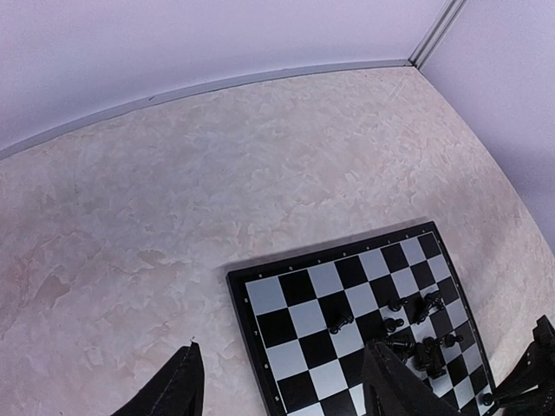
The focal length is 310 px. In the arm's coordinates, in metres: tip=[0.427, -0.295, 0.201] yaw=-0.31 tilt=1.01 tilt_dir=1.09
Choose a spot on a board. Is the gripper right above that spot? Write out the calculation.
Board: at (288, 301)
Where the gripper would land: (228, 368)
Error right in the image ≈ 0.054 m
Error up in the image ≈ 0.065 m
Image right, in the arm's axes = (cos(yaw), sin(yaw)) = (cos(-0.31), sin(-0.31)) = (0.952, -0.305)
Image up, in the arm's axes = (-sin(yaw), cos(yaw)) = (0.305, 0.952)
Move = error right × image right + error up × image up = 0.054 × (0.952, -0.305) + 0.065 × (0.305, 0.952) = (0.071, 0.045) m
Goal = tip + move = (0.427, -0.295) + (0.071, 0.045) = (0.498, -0.250) m
Distance to move = √(0.071² + 0.045²) = 0.084 m
Lined up (within 0.02 m)? 0.084 ≥ 0.02, so no
